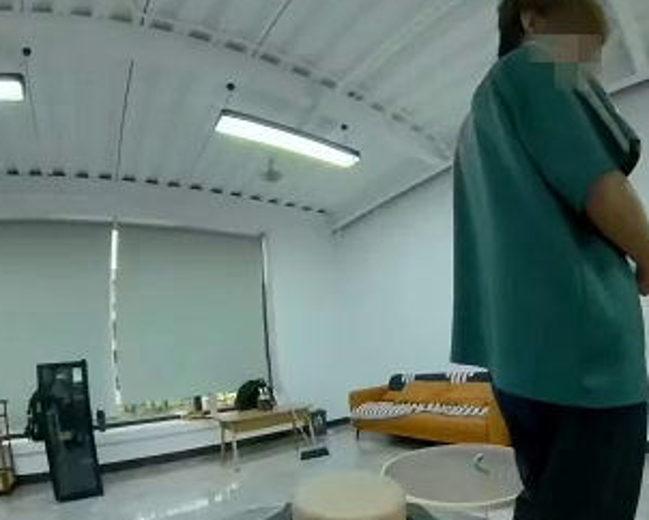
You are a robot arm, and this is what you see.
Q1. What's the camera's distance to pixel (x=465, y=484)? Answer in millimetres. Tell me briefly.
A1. The estimated depth of pixel (x=465, y=484) from the camera is 961 millimetres.

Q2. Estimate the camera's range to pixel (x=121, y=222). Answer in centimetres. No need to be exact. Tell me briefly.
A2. Relative to the camera, pixel (x=121, y=222) sits at a depth of 344 centimetres.

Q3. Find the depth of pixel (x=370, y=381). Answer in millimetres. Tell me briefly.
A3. Looking through the camera, pixel (x=370, y=381) is about 3909 millimetres away.

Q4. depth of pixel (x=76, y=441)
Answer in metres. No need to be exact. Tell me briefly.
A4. Looking through the camera, pixel (x=76, y=441) is about 1.93 metres away.

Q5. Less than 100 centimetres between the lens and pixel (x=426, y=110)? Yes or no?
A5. No

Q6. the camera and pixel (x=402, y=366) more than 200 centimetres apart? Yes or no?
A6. Yes

